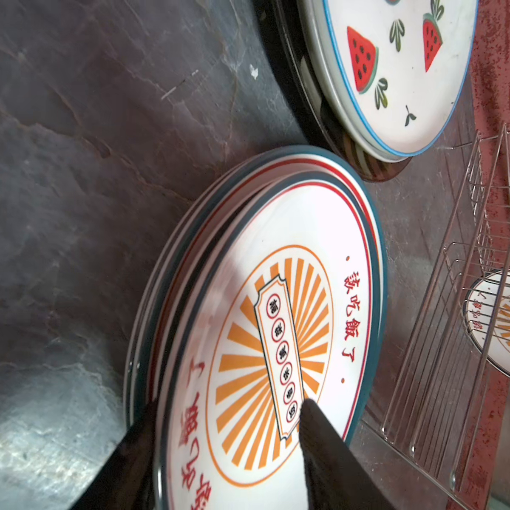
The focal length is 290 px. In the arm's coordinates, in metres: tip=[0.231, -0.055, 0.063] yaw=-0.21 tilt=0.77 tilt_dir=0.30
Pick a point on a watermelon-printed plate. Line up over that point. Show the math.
Watermelon-printed plate: at (392, 50)
Spot straight below the gripper: (203, 392)
Offset right in the picture ≈ 0.158 m
Offset up in the picture ≈ 0.165 m
Picture right, in the arm's axes = (cos(yaw), sin(yaw)) = (cos(-0.21), sin(-0.21)) = (0.978, -0.208)
Picture up, in the arm's axes = (-sin(yaw), cos(yaw)) = (0.208, 0.978)
Move = offset right * picture right + offset up * picture up = 0.158 * (0.978, -0.208) + 0.165 * (0.208, 0.978) = (0.189, 0.129) m
New position = tip + move = (0.231, -0.055) + (0.189, 0.129) = (0.420, 0.074) m
Distance to move = sqrt(0.189^2 + 0.129^2) = 0.229 m
Already lined up (within 0.02 m)? 0.229 >= 0.02, so no
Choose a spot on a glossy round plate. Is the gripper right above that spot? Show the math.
Glossy round plate: at (278, 335)
Spot straight below the gripper: (203, 392)
Offset right in the picture ≈ 0.054 m
Offset up in the picture ≈ 0.003 m
Picture right, in the arm's axes = (cos(yaw), sin(yaw)) = (cos(-0.21), sin(-0.21)) = (0.978, -0.208)
Picture up, in the arm's axes = (-sin(yaw), cos(yaw)) = (0.208, 0.978)
Move = offset right * picture right + offset up * picture up = 0.054 * (0.978, -0.208) + 0.003 * (0.208, 0.978) = (0.053, -0.008) m
New position = tip + move = (0.231, -0.055) + (0.053, -0.008) = (0.284, -0.063) m
Distance to move = sqrt(0.053^2 + (-0.008)^2) = 0.054 m
Lined up (within 0.02 m)? 0.054 >= 0.02, so no
